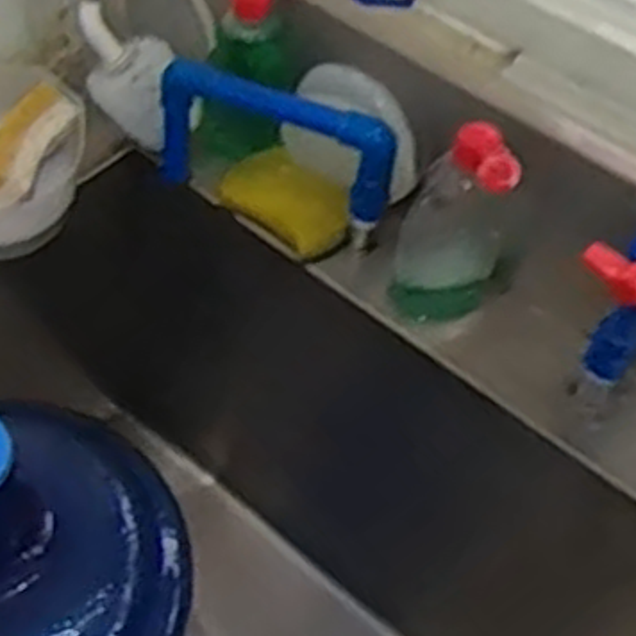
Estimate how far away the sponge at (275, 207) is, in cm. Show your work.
Endpoints: (235, 163), (343, 239)
Actual size ≈ 10.2 cm
Apparent size = sqrt((343 - 235)^2 + (239 - 163)^2) = 132 px
Focal length ≈ 1120 px
Distance from the camera = focal length * actual size / apparent size = 1120 * 10.2 / 132 = 86.5 cm
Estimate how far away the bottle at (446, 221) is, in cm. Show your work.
Endpoints: (478, 120), (423, 322)
Actual size ≈ 14.7 cm
Apparent size = sqrt((478 - 423)^2 + (322 - 120)^2) = 209 px
Distance from the camera = focal length * actual size / apparent size = 1120 * 14.7 / 209 = 78.8 cm
